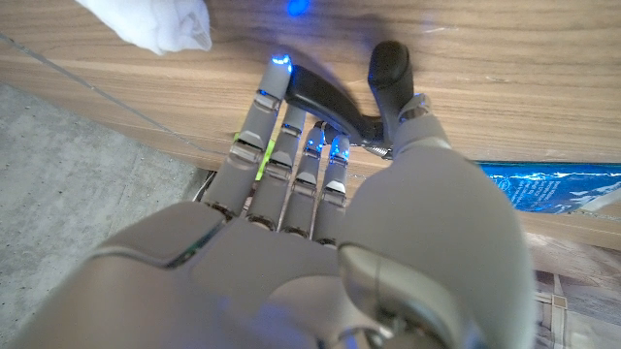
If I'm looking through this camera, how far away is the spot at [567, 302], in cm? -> The distance between the lens and the spot at [567, 302] is 51.7 cm.
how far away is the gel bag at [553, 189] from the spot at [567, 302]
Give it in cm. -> The segment joining the spot at [567, 302] and the gel bag at [553, 189] has a length of 53.6 cm.
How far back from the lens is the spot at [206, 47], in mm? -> The spot at [206, 47] is at a depth of 132 mm.
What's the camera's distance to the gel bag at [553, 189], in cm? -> The camera is separated from the gel bag at [553, 189] by 22.1 cm.
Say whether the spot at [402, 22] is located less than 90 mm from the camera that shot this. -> Nope.
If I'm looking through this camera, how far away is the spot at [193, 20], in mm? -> The spot at [193, 20] lies at roughly 118 mm from the camera.
